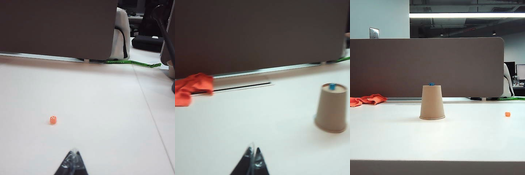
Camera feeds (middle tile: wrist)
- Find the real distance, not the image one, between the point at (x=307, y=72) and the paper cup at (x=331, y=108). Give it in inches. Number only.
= 15.8
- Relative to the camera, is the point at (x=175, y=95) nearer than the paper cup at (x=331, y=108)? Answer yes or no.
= no
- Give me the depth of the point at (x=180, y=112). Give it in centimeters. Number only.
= 47.0
